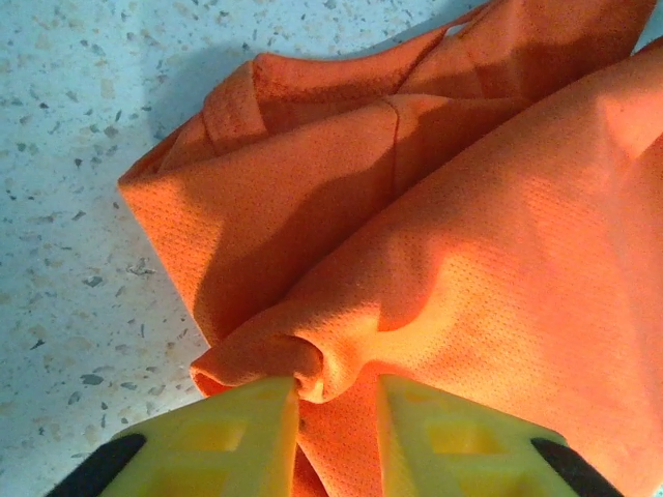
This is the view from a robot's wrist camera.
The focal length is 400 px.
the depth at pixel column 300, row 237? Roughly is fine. Roughly 11 centimetres from the viewpoint.
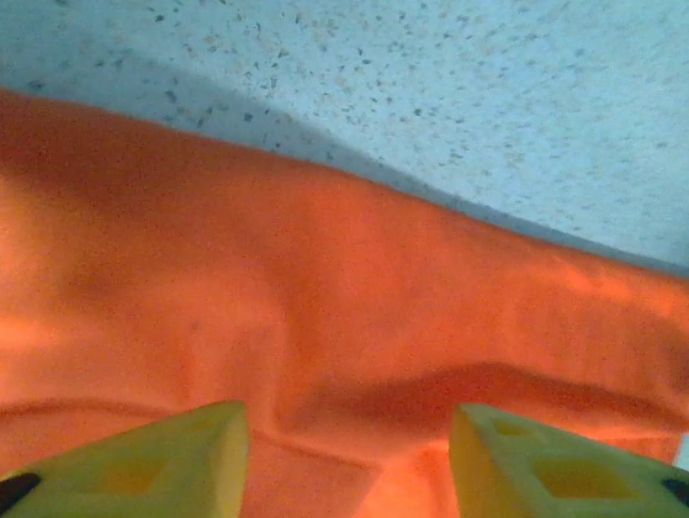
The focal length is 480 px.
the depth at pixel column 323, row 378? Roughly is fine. Roughly 18 centimetres from the viewpoint.
